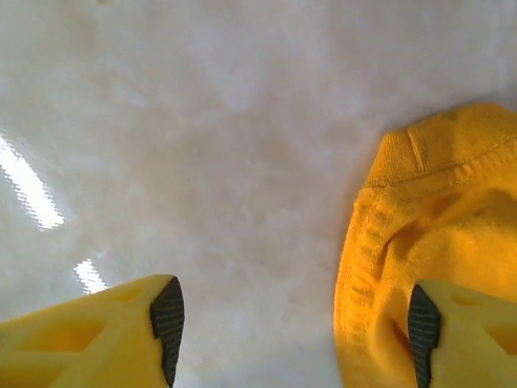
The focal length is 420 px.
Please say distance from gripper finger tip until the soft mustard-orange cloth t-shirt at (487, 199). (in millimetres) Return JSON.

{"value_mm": 92}

